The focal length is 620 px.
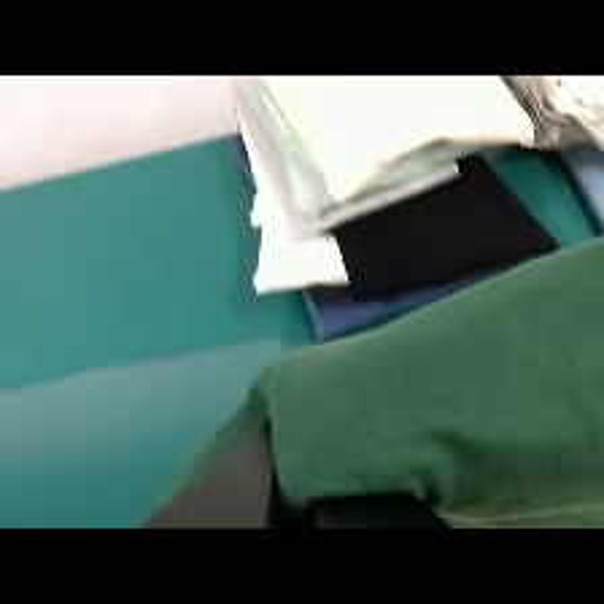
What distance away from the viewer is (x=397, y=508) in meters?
0.11

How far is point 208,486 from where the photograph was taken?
0.12 m

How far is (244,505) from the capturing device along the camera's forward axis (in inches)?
4.46

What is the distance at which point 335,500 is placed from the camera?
115mm
